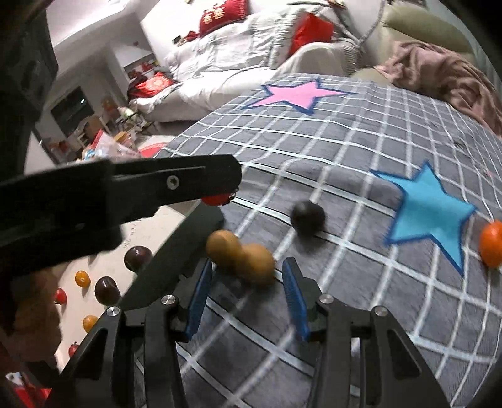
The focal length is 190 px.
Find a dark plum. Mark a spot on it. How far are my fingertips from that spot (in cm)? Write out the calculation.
Where the fingertips would meet: pixel (247, 267), depth ≈ 12.9 cm
Dark plum: pixel (307, 217), depth ≈ 12.9 cm
Forward = object depth - fingertip depth = 12.9 - 12.9 = 0.0 cm
Right of the fingertips ≈ 4.1 cm
Down from the fingertips ≈ -3.5 cm
Straight-line distance = √(forward² + right² + down²) = √(0.0² + 4.1² + (-3.5)²) = 5.4 cm
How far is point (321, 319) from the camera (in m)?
0.066
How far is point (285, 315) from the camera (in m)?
0.107
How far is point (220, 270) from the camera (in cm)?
14.0
